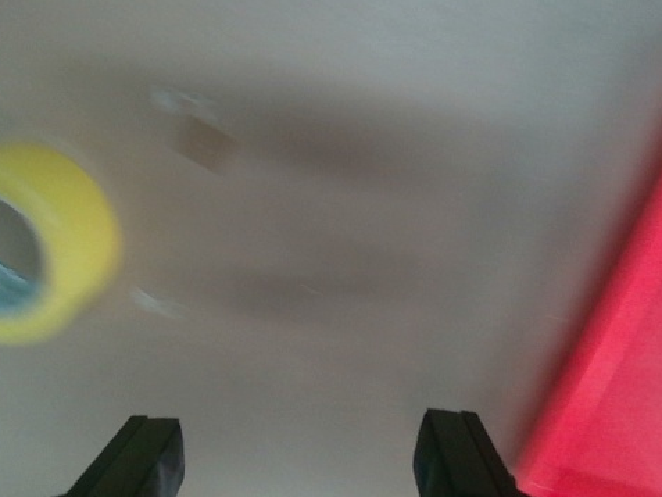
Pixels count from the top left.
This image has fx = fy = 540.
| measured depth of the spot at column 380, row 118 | 30 cm |
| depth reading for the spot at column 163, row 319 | 35 cm |
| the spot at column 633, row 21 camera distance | 26 cm |
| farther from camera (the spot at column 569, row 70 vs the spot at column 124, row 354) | the spot at column 124, row 354 |
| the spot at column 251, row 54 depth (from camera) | 29 cm |
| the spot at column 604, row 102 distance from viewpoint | 28 cm |
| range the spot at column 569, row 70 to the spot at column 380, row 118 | 10 cm |
